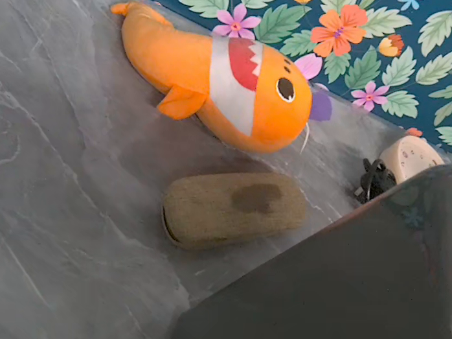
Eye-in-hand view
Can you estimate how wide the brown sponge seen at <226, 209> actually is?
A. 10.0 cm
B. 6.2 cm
B. 6.2 cm
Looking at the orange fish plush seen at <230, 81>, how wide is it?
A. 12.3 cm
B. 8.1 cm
B. 8.1 cm
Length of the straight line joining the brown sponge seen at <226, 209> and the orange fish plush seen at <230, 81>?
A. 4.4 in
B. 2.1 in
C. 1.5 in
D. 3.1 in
A. 4.4 in
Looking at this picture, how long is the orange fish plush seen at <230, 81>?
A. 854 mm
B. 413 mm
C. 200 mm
C. 200 mm
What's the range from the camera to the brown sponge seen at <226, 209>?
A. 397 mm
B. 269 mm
A. 397 mm
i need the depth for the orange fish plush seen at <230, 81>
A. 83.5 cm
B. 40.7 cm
B. 40.7 cm
